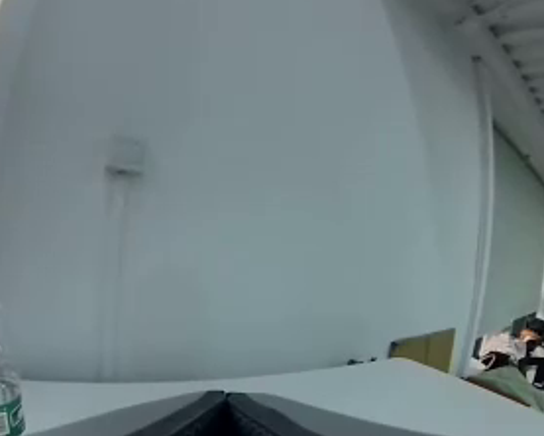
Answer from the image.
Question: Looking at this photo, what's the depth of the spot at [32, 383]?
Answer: approximately 0.40 m

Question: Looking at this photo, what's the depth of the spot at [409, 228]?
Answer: approximately 1.20 m

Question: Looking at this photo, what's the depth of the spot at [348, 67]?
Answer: approximately 1.00 m

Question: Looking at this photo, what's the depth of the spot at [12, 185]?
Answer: approximately 0.47 m

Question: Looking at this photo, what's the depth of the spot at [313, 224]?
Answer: approximately 0.90 m

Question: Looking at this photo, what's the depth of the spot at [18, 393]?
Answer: approximately 0.23 m

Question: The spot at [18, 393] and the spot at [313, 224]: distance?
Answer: approximately 0.81 m

